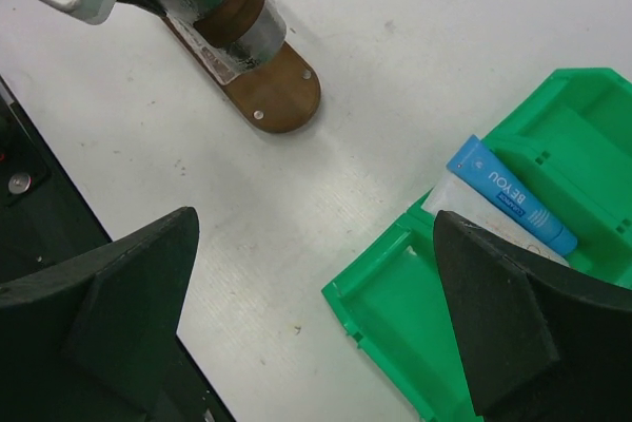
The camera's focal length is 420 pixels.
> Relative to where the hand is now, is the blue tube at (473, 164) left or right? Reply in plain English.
To grasp the blue tube at (473, 164), the jaws have to slide right.
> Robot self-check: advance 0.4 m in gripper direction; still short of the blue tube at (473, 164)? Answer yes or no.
no
